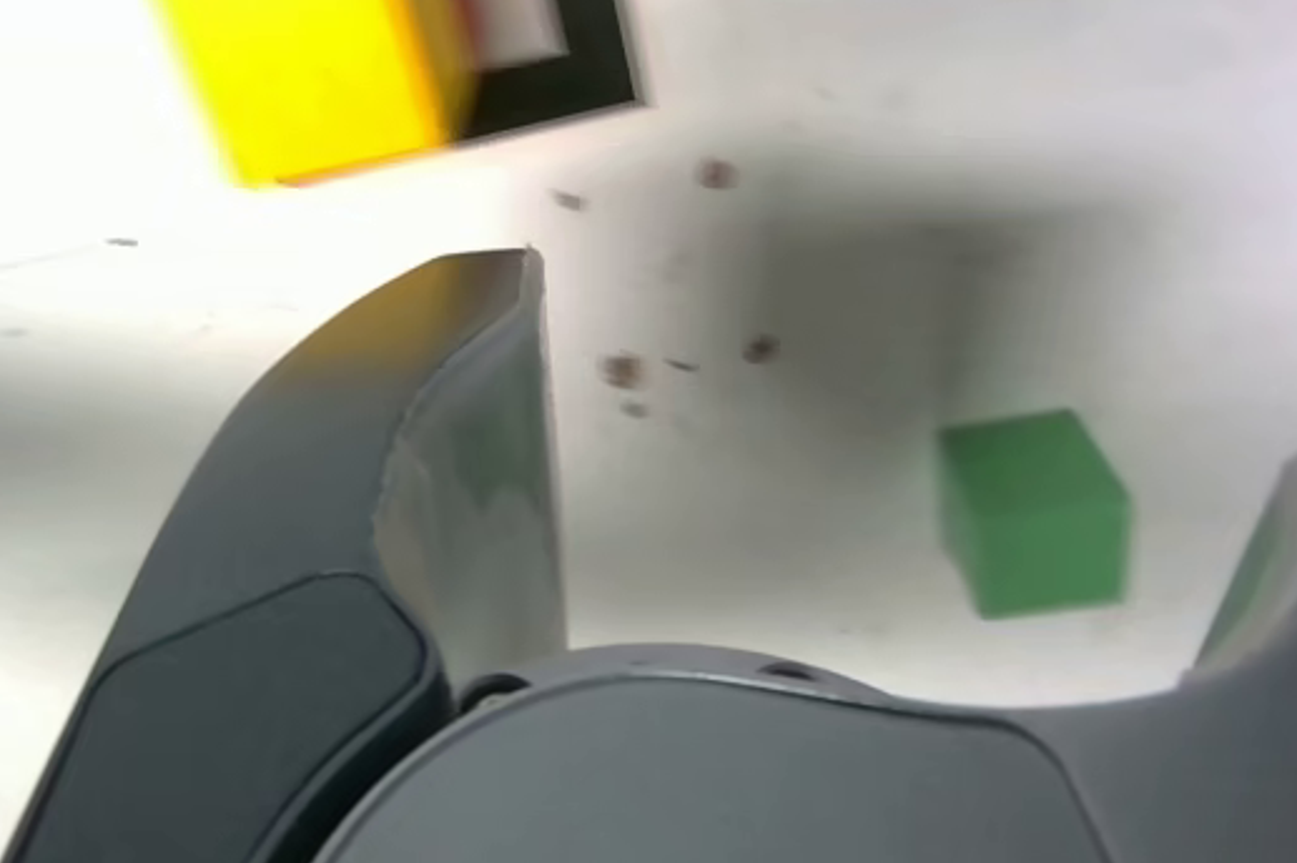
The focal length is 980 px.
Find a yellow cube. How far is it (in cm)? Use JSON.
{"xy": [324, 48], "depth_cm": 15.8}
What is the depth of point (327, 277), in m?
0.278
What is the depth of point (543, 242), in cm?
26.7
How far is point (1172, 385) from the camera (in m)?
0.276
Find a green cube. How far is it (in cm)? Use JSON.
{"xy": [1032, 497], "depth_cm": 26.3}
